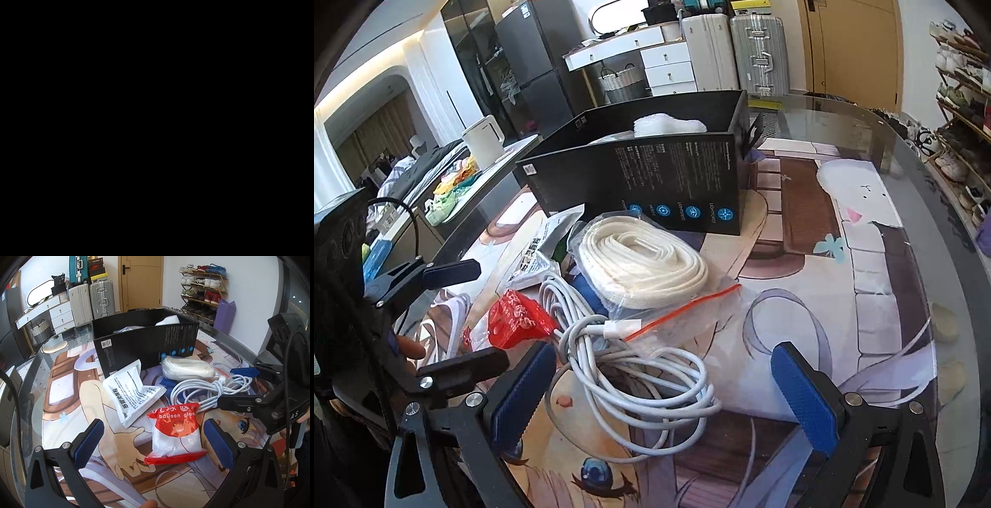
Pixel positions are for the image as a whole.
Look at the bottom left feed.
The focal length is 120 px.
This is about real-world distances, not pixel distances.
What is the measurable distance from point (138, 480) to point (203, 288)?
1.757 meters

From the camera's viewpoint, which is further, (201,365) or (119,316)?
(119,316)

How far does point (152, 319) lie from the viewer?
25.2 cm

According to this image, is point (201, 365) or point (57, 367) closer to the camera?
point (201, 365)

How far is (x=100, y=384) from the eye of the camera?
172mm

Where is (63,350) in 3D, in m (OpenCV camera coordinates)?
(-1.132, -0.431, 1.123)

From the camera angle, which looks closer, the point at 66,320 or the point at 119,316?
the point at 119,316

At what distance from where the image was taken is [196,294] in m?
1.244

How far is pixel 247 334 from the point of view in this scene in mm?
1042

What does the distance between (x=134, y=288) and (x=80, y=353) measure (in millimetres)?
2302

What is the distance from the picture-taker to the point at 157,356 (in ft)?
0.624

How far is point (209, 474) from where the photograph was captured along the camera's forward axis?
0.090 metres

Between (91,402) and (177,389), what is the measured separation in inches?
4.66

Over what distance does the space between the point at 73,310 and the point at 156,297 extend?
67.06 inches

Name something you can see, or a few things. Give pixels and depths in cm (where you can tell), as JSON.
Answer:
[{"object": "white printed pouch", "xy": [132, 392], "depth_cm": 15.3}, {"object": "purple bag", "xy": [226, 316], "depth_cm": 100.6}, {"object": "shoe rack", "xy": [203, 293], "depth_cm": 115.2}, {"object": "open black box", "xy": [147, 345], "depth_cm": 16.6}, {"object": "coiled white cable", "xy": [204, 387]}]

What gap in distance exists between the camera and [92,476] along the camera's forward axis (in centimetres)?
8.4

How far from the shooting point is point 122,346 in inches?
5.78

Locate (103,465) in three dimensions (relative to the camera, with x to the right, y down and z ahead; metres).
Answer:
(-0.054, 0.085, 0.095)
